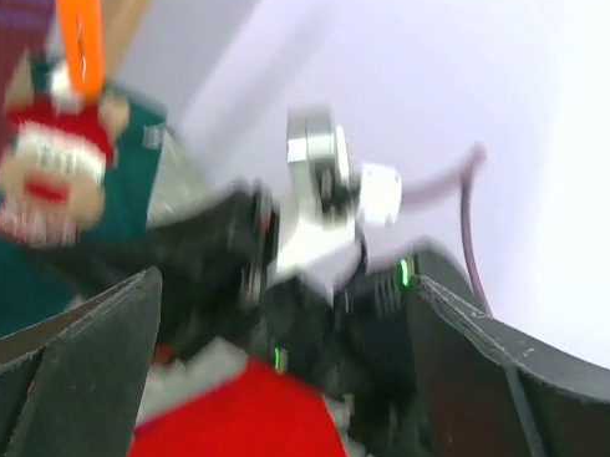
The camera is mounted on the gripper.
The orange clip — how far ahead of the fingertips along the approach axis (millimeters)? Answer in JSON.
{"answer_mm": 95}
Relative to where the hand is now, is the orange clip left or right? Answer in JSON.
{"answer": "left"}
